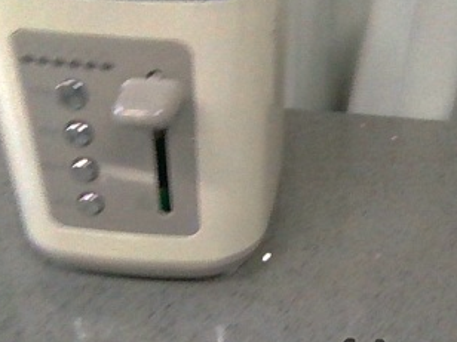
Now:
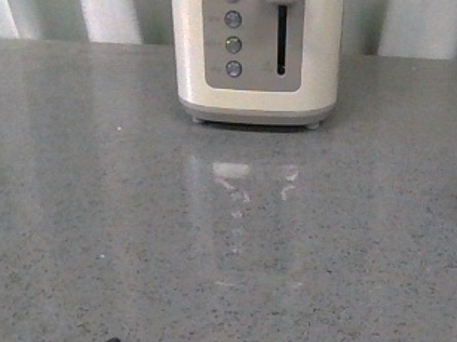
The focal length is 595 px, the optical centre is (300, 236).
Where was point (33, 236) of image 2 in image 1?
out of view
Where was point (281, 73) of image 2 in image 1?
[165, 211]
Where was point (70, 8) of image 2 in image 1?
out of view
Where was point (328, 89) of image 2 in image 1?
[247, 226]
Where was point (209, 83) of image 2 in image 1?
[55, 221]
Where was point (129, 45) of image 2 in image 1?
hidden
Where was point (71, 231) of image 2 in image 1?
out of view
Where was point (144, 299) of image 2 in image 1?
out of view
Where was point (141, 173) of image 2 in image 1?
out of view
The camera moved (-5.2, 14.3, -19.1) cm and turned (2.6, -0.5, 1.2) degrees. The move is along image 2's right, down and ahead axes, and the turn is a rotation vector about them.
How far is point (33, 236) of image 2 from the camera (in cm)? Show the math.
Same point in image 1: out of view, so can't triangulate
Depth ≈ 39.4 cm
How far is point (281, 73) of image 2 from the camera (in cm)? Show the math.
Same point in image 1: (165, 211)
Lens distortion: small
With the camera's turn undone = (165, 211) rotated by (-2.6, 0.5, -1.2) degrees = (170, 241)
Disparity in y = 241 - 73 = 168 px
Pixels from centre = 241 - 236 = 5 px
Depth = (focal length × move down - pixels from centre × move ahead) / disparity = (595 × 14.3 - 5 × (-19.1)) / 168 = (8508.5 - (-95.5)) / 168 = 8604 / 168 = 51.2 cm
